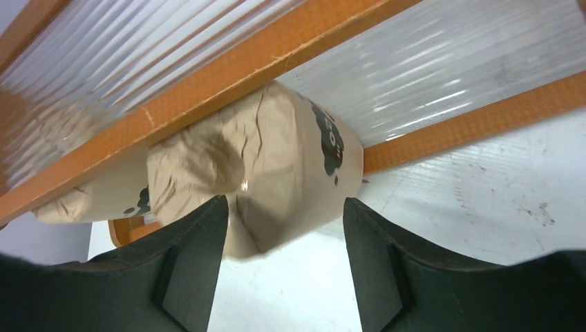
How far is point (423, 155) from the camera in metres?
0.22

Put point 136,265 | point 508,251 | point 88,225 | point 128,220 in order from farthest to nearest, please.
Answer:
1. point 88,225
2. point 128,220
3. point 508,251
4. point 136,265

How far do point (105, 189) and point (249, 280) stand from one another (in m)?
0.16

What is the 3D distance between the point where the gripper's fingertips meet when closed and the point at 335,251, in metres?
0.14

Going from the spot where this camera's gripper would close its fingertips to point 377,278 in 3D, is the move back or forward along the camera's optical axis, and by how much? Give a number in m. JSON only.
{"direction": "back", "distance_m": 0.057}

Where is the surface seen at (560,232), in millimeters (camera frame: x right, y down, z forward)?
(179, 44, 196)

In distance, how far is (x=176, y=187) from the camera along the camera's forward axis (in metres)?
0.16

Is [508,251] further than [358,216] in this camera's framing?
Yes

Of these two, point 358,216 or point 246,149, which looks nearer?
point 358,216

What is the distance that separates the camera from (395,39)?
24.9 cm

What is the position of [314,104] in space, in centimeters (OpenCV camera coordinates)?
(1.3, -3.3, 16.4)

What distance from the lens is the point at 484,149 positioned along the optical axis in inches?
8.59

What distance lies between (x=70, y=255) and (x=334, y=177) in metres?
0.51

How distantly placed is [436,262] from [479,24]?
0.23 meters

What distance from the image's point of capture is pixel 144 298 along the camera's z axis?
64 mm

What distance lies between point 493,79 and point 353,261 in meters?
0.18

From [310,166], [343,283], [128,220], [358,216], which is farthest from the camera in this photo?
[128,220]

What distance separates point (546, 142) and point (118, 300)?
0.838 ft

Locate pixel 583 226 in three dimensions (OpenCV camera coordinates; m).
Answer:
(0.189, 0.039, 0.191)

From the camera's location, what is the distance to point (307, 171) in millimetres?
140

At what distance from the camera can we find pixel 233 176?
0.16 m

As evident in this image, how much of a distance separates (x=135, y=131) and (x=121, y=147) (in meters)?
0.01

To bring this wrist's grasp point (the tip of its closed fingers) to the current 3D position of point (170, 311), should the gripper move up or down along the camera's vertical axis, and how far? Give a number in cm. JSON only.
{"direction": "down", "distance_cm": 2.0}

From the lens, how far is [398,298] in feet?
0.24

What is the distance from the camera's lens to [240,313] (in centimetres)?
31.8

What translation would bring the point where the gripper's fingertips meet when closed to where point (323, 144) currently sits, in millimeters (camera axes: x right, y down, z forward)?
(20, -29, 8)
